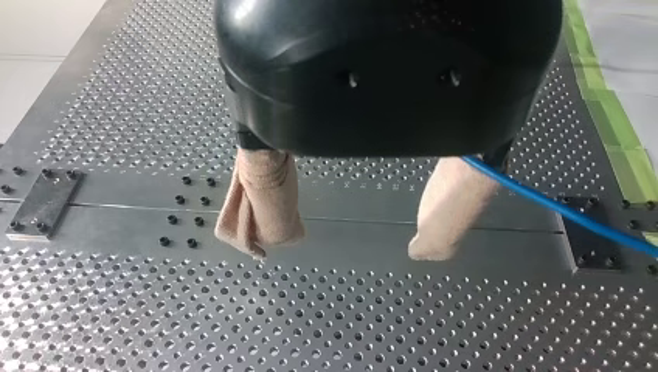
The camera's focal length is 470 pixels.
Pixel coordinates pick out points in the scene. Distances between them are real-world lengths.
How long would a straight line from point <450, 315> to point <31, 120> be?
605 millimetres
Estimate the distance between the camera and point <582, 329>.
464 millimetres
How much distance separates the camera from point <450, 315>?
472 millimetres
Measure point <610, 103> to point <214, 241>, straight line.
585 millimetres
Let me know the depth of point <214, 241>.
524 millimetres
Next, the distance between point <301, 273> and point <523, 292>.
231 millimetres
